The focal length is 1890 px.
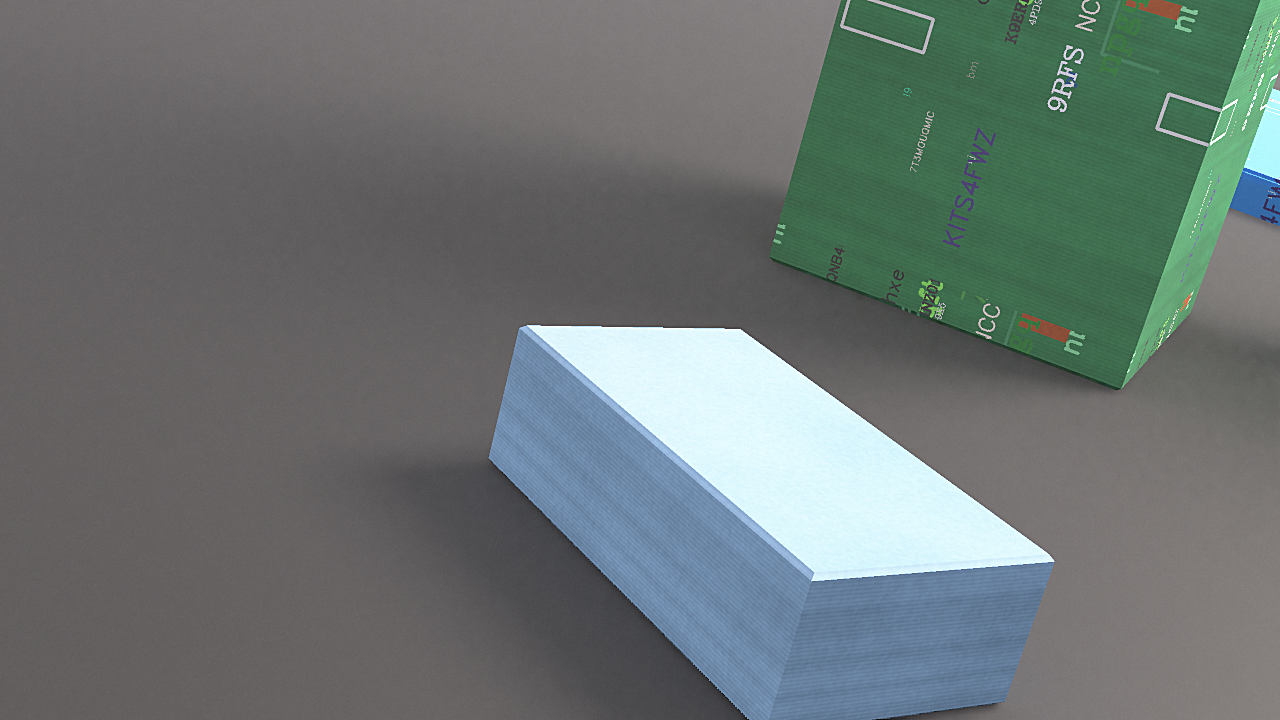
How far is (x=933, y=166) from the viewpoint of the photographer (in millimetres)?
330

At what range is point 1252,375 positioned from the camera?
0.355 m

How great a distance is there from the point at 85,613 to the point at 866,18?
194 mm

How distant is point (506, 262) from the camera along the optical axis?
1.017ft

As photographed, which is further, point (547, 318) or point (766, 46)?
point (766, 46)

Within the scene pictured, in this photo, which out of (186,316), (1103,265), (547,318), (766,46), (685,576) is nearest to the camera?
(685,576)

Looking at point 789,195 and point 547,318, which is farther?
point 789,195

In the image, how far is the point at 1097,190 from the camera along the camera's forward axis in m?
0.319

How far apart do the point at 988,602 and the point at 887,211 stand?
0.146m

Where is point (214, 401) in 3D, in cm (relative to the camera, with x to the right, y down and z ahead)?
(-5.2, 0.5, 23.2)

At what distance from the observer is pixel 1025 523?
259 millimetres

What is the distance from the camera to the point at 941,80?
0.326 m

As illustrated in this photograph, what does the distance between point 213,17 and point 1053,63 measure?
196 millimetres

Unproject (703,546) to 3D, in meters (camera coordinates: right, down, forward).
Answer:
(0.007, 0.020, 0.198)

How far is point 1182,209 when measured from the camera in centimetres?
31.3

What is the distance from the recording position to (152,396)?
22.9cm

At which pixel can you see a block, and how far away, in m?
(766, 524), 0.191 m

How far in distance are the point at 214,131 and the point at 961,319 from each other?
138 mm
